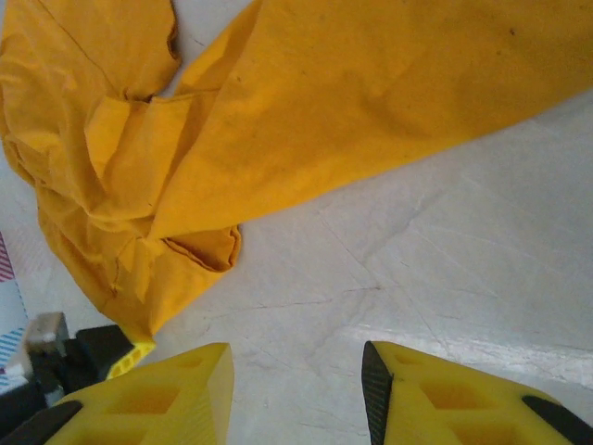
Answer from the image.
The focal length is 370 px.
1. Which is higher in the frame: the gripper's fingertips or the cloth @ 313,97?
the cloth @ 313,97
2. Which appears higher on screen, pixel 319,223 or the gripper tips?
pixel 319,223
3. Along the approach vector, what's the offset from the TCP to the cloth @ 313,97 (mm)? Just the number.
138
